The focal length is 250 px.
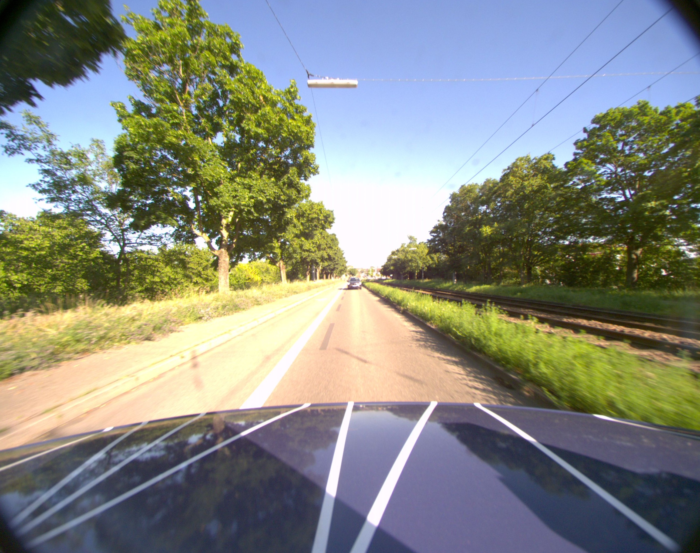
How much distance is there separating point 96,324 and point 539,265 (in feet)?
154

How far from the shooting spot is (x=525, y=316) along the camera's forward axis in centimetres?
926

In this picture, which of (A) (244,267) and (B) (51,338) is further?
(A) (244,267)

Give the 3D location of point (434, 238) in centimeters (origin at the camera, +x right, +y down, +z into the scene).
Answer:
(1353, -663, 3996)

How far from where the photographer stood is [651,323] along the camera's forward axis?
7416mm

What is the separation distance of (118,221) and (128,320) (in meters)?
12.0

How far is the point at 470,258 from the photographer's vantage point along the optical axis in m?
34.3

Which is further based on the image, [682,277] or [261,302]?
[682,277]

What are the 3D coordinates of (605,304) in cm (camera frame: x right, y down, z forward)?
(1035, 105, 1002)

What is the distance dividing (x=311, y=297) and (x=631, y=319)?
17.8m

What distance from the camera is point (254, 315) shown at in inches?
419

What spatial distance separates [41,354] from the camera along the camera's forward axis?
4.09m

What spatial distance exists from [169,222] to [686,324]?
1831cm

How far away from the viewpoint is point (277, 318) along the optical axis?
10.9 meters

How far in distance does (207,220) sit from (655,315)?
17852 mm

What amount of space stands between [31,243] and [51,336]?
27.0m

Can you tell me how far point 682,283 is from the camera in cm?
2110

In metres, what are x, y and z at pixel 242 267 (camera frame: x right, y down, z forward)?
(-26.44, -2.75, 59.50)

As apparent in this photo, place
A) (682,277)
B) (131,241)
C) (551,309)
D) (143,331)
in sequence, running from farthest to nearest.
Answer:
(682,277) → (131,241) → (551,309) → (143,331)

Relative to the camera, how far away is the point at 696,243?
19.5 meters

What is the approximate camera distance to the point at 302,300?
1754 centimetres

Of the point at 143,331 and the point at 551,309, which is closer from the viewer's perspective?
the point at 143,331

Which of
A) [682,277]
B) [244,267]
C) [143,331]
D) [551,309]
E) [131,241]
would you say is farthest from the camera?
[244,267]
